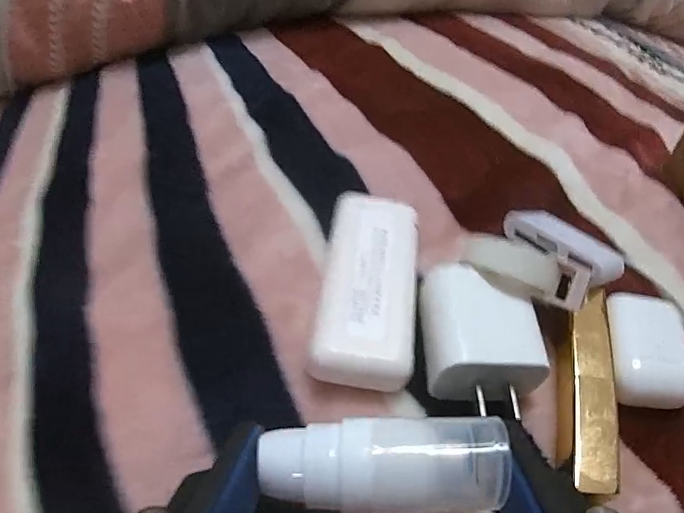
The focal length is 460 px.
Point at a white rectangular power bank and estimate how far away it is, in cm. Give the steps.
Pixel: (363, 335)
Edge pixels: (322, 284), (415, 299)
Apparent size = √((415 − 322)² + (299 − 284)²) = 94 px
Physical size ≈ 3.4 cm
Distance = focal length × physical size ÷ apparent size = 460 × 3.4 ÷ 94 = 16.6 cm
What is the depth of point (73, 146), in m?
0.242
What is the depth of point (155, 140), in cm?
24.4
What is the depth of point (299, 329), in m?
0.167
